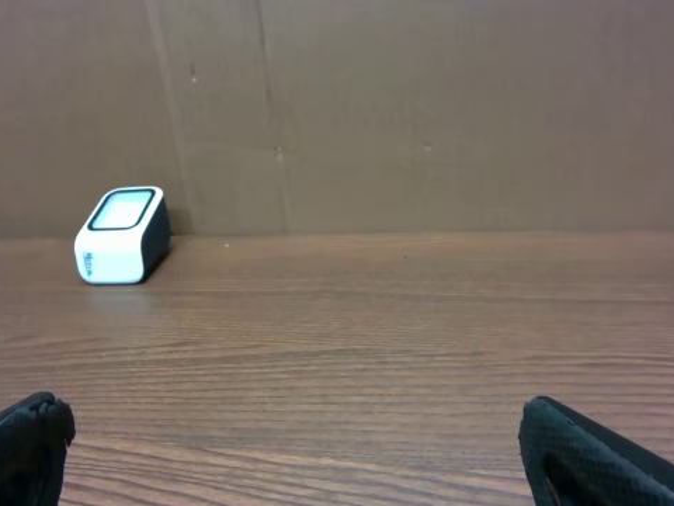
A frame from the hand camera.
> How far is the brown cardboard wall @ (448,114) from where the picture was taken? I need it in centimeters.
The depth is 56.2 cm.
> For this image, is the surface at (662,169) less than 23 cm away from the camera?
Nope.
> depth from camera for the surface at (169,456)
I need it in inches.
Close to 12.3 in.
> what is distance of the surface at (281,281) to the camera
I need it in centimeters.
The depth is 52.9 cm.
